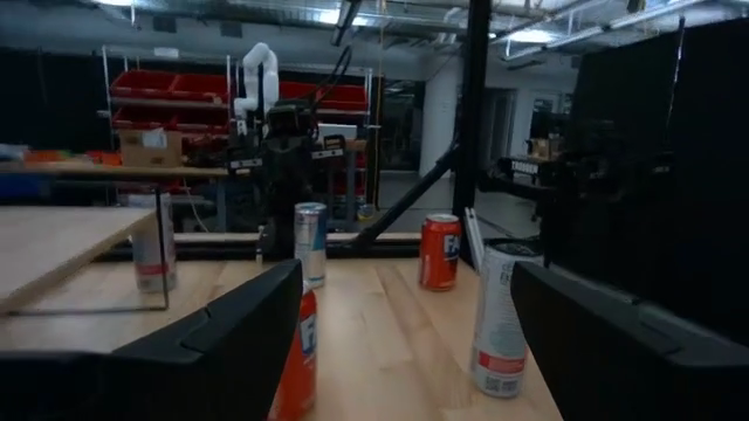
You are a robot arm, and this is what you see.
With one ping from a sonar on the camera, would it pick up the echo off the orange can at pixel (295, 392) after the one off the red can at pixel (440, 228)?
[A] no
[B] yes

A

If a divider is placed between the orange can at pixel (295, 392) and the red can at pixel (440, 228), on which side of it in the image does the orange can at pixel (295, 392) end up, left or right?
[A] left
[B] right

A

